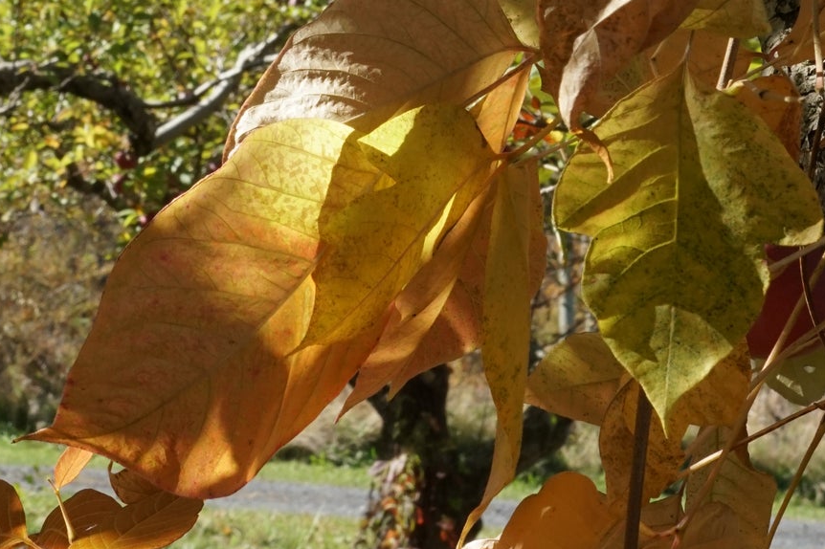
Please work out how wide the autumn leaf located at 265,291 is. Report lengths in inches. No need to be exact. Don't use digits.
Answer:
Three inches
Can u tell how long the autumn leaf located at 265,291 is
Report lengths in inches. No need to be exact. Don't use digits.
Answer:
Five inches
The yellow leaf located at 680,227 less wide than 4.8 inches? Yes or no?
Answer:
Yes
